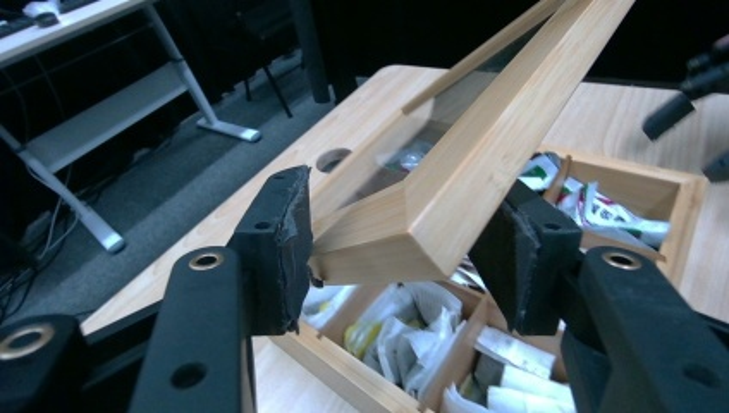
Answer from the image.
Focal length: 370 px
**What distance separates the spot at (112, 98) from the spot at (54, 50) (meters)? Answer in a sentence.**
Measured point to point, the spot at (112, 98) and the spot at (54, 50) are 0.26 m apart.

**What depth does the camera see the spot at (141, 69) at (meters)? Answer in a sentence.**
Relative to the camera, the spot at (141, 69) sits at a depth of 1.84 m.

**From where the camera is, is the spot at (396, 303) the more distant one compared to the spot at (707, 88)?**
No.

**Determine whether the spot at (564, 271) is located at a distance greater than 0.06 m from the camera.**
Yes.

**Along the viewing direction, how far away is the spot at (54, 50) (meters)? Answer in a sentence.**
The z-distance from the camera to the spot at (54, 50) is 1.56 m.

**From this vantage point, how far off is the spot at (33, 283) (meters)? Answer in a sentence.**
Measured from the camera, the spot at (33, 283) is 1.47 m away.

**Where along the depth axis is the spot at (112, 98), counting from the camera (meters)? Answer in a sentence.**
The z-distance from the camera to the spot at (112, 98) is 1.72 m.

**Using depth, how far is the spot at (707, 88) from the spot at (564, 271) (meters)? Answer in a sentence.**
The spot at (707, 88) and the spot at (564, 271) sit about 0.36 m from each other.

